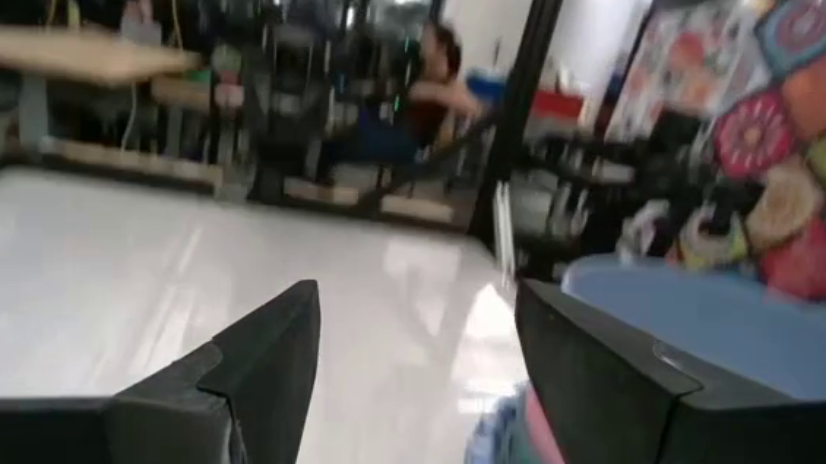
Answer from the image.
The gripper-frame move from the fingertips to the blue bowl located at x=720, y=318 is 0.195 metres to the right, 0.094 metres down and 0.147 metres forward.
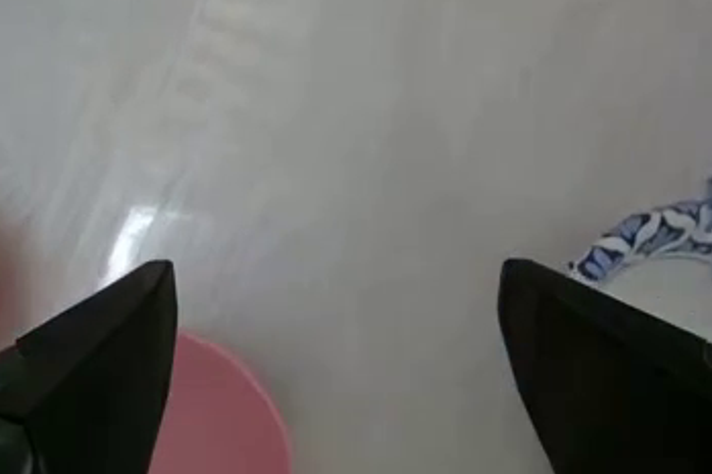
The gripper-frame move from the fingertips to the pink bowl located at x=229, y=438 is 0.036 metres to the left, 0.189 metres down and 0.180 metres forward.
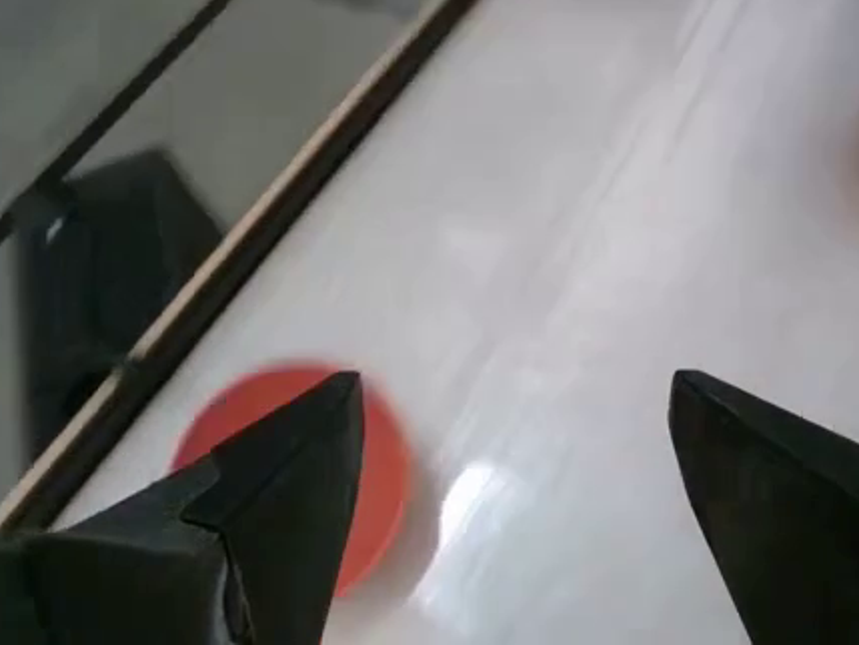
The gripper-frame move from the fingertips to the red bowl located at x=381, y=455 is 0.059 metres to the left, 0.186 metres down and 0.259 metres forward.
